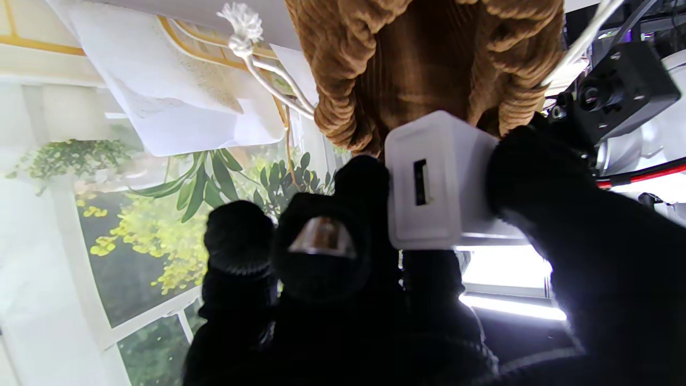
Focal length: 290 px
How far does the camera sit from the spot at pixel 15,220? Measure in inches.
12.1 in.
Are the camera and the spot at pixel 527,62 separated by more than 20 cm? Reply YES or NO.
NO.
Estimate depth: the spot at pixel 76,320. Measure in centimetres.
34.2 cm.
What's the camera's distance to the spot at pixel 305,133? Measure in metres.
0.748 m.
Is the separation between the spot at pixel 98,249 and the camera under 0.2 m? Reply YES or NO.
NO.
